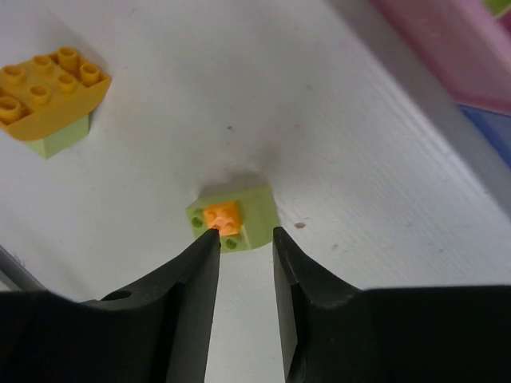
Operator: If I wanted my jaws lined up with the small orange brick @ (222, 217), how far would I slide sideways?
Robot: 13 mm to the left.
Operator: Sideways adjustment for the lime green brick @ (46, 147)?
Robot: 112 mm to the left.
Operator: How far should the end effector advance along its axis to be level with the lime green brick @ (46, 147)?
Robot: ~51 mm.
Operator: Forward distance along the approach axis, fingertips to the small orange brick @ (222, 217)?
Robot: ~17 mm.
